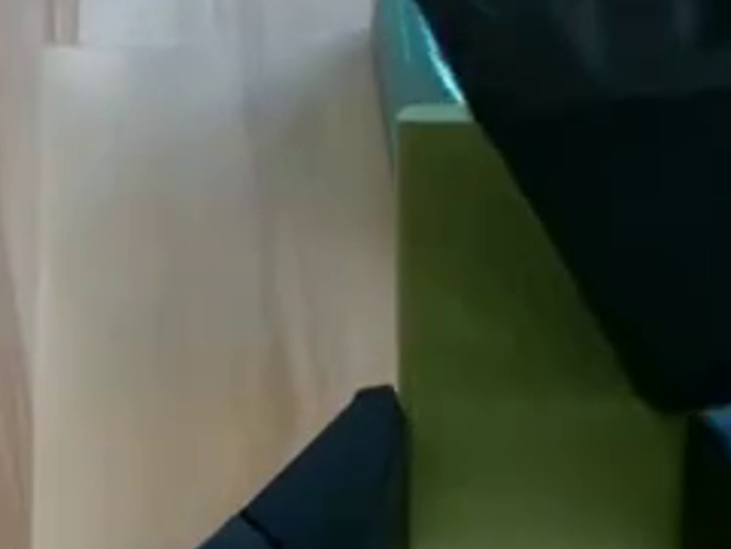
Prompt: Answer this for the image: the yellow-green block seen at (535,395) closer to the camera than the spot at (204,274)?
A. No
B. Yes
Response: B. Yes

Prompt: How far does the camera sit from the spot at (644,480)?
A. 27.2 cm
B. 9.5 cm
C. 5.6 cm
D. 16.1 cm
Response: B. 9.5 cm

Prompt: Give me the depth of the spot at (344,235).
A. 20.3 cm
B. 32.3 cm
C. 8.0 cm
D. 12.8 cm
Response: B. 32.3 cm

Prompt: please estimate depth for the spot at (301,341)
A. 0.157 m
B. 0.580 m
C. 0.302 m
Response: C. 0.302 m

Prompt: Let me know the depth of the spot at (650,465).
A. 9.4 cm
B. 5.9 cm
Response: A. 9.4 cm

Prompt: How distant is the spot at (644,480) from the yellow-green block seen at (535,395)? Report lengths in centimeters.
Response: 1.4 cm

